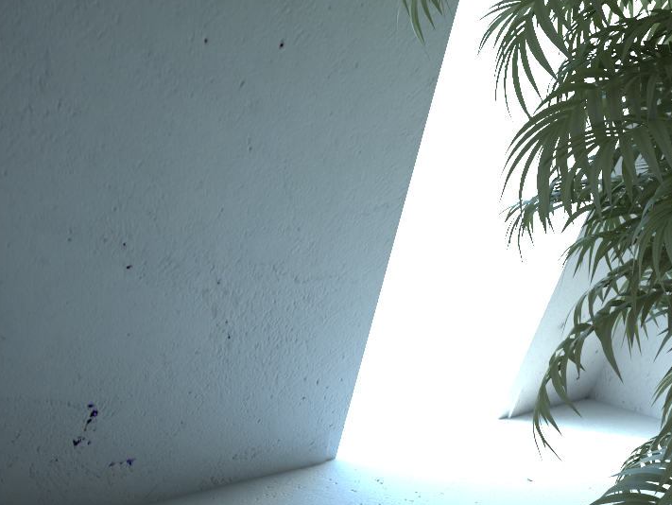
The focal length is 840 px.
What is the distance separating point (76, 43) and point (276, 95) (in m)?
0.43

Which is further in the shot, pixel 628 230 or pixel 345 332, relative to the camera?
pixel 345 332

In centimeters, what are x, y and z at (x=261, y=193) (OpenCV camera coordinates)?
(-18, -14, 200)

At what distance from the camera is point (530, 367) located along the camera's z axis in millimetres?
2979

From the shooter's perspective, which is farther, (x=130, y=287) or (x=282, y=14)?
(x=130, y=287)

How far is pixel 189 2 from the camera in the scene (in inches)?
64.1

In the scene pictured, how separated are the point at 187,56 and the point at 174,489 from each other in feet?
4.83

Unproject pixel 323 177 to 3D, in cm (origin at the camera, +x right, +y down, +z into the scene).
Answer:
(-3, -18, 204)

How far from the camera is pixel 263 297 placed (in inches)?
87.5

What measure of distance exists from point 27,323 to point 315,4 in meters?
0.99

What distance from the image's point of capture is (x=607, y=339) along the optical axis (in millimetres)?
1081

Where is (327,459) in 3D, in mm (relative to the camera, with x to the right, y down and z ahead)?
(-29, 703, 2846)

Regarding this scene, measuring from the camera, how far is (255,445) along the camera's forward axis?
2638mm

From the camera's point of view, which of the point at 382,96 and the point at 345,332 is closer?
the point at 382,96

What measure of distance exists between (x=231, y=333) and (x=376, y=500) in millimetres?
676

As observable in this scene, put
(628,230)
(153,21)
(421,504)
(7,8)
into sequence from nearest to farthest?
(628,230) → (7,8) → (153,21) → (421,504)

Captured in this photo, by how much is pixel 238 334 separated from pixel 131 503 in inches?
28.4

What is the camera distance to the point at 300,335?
2379 millimetres

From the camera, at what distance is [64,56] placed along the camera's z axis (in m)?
1.60

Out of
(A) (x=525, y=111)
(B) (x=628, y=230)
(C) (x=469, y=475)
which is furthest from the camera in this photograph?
(C) (x=469, y=475)

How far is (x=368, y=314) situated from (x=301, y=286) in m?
0.28

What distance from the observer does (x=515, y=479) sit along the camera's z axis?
2503 millimetres

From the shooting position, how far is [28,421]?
2.18m
